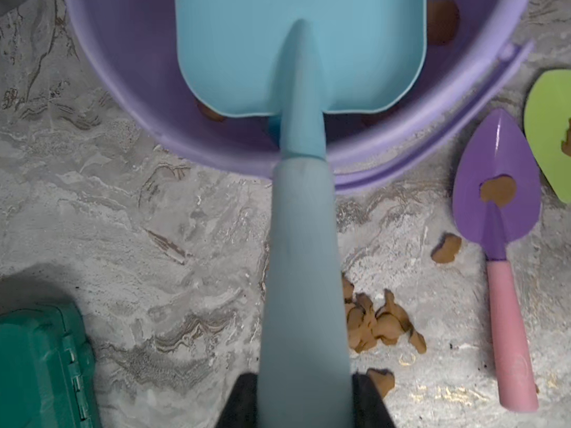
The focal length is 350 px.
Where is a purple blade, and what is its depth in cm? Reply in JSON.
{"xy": [499, 154], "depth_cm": 28.5}
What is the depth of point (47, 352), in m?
0.30
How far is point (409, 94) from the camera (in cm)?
14.3
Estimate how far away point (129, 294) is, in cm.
34.8
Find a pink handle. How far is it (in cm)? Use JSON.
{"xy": [513, 363], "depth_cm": 26.0}
